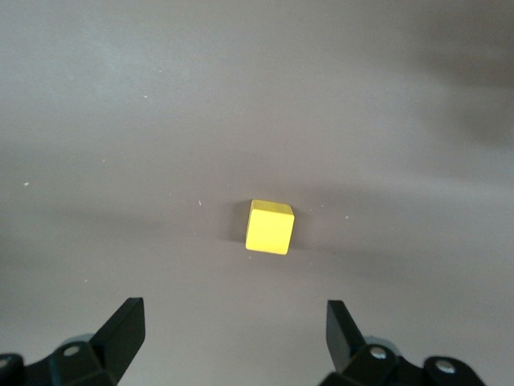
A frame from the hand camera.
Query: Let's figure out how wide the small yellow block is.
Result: 50 mm
